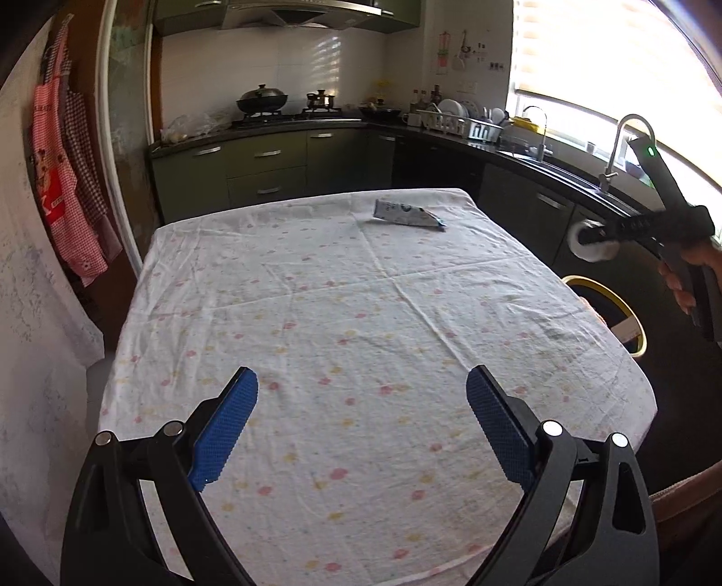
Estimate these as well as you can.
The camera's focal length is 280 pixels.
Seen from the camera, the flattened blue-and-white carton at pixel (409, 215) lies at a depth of 17.1 inches.
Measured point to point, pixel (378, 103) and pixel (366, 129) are 14.9 inches apart.
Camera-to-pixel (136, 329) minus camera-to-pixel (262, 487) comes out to 3.5 inches.
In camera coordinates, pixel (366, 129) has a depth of 58.1 inches.
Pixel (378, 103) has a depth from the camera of 63.4 inches.
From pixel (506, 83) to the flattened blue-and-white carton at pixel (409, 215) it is 58.4 inches.
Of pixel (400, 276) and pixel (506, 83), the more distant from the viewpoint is pixel (506, 83).
